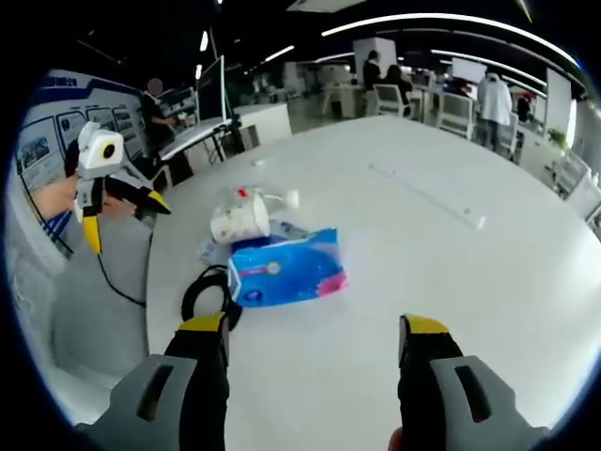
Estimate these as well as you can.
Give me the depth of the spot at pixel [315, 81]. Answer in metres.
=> The depth is 3.786 metres.
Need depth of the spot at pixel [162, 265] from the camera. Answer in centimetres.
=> The spot at pixel [162, 265] sits about 31.4 centimetres away.
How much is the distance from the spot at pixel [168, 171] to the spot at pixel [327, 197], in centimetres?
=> 194.9 centimetres or so.
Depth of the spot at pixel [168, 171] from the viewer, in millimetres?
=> 1564 millimetres from the camera.
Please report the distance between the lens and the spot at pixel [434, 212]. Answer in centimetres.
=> Looks like 31.9 centimetres.
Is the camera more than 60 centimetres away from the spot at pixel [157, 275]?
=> Nope.
